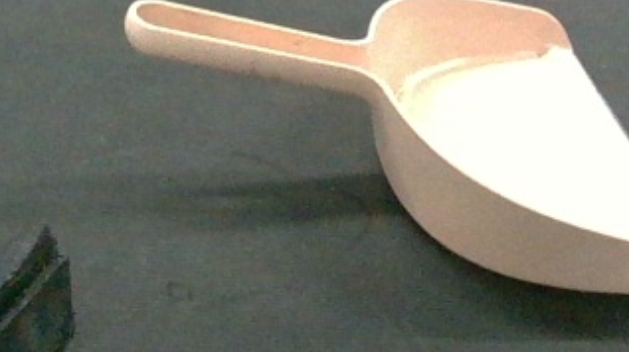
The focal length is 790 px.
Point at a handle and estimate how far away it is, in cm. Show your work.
Position in the image: (180, 32)
Opposite edges: (125, 21), (369, 72)
Span in pixels = √((369 − 125)² + (72 − 21)²) = 249 px
True span ≈ 11.8 cm
Distance from the camera = focal length × true span ÷ span in pixels = 790 × 11.8 ÷ 249 = 37.4 cm
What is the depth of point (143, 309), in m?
0.35
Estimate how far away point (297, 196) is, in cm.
41.8
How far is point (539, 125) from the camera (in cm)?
48.0
